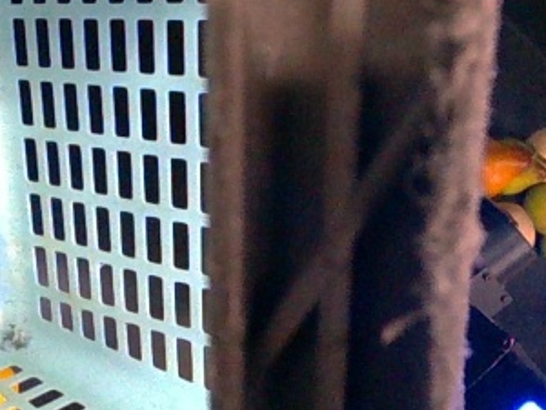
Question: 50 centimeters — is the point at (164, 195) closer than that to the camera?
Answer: Yes

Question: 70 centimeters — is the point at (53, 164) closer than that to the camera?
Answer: Yes

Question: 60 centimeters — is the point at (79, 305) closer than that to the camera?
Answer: Yes

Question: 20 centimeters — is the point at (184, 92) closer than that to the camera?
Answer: No

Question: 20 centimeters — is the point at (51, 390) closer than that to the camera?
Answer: No

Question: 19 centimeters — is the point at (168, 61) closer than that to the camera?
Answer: No

